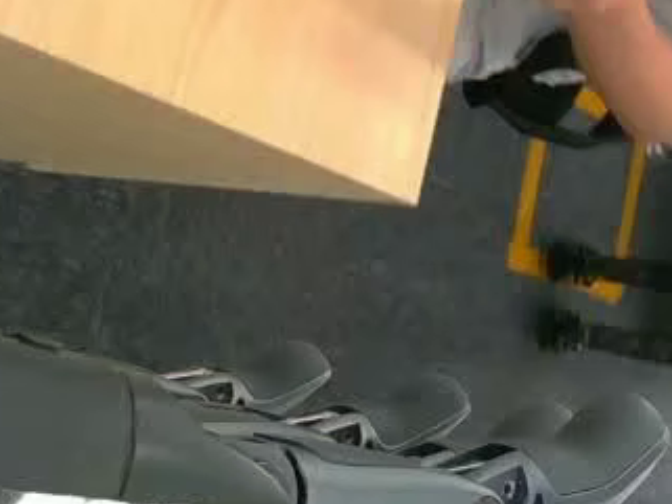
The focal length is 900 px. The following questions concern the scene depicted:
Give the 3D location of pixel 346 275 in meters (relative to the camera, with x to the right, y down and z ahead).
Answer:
(0.023, 0.041, 1.698)

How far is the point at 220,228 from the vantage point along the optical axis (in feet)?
4.855

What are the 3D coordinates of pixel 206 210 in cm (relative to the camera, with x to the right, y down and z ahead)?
(-20.3, -6.8, 145.2)

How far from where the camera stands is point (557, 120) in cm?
125.6

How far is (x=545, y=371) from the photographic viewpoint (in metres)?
2.239

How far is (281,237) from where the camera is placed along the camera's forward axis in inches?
61.97

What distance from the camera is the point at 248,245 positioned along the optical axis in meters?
1.521

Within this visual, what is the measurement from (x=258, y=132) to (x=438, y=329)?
4.620 ft

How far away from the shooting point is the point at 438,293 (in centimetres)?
190.3

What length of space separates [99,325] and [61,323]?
60 mm

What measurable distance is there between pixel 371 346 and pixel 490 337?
401 millimetres

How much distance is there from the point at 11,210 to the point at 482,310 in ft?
3.634

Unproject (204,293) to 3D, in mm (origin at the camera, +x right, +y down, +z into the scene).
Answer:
(-208, 65, 1474)

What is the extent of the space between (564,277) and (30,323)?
4.450 ft

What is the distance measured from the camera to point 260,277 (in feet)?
5.084

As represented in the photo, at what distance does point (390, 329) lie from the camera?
1808 millimetres

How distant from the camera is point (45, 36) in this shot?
45.5 cm
